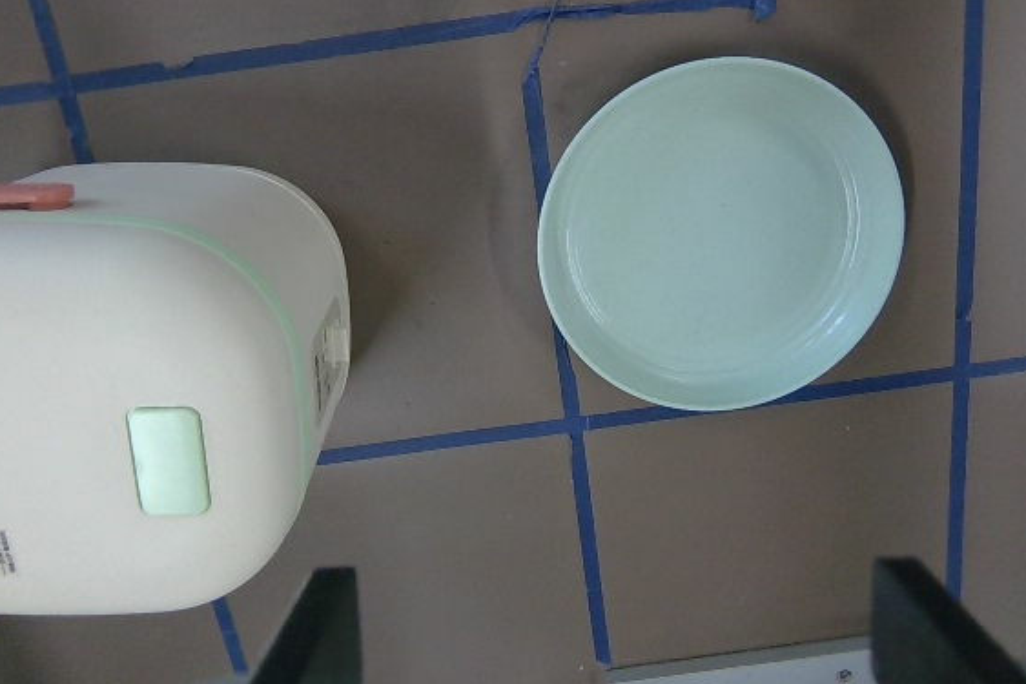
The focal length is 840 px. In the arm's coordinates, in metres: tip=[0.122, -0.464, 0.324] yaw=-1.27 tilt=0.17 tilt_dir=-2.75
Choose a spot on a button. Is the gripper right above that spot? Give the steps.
Button: at (168, 453)
Where the gripper would land: (560, 234)
Offset right in the picture ≈ -0.148 m
Offset up in the picture ≈ -0.042 m
Picture right, in the arm's axes = (cos(yaw), sin(yaw)) = (cos(-1.27), sin(-1.27)) = (0.296, -0.955)
Picture up, in the arm's axes = (-sin(yaw), cos(yaw)) = (0.955, 0.296)
Move = offset right × picture right + offset up × picture up = -0.148 × (0.296, -0.955) + (-0.042) × (0.955, 0.296) = (-0.084, 0.129) m
Target = tip + move = (0.122, -0.464) + (-0.084, 0.129) = (0.038, -0.335) m
Distance to move = √((-0.084)² + 0.129²) = 0.154 m
Lined up (within 0.02 m)? 0.154 ≥ 0.02, so no
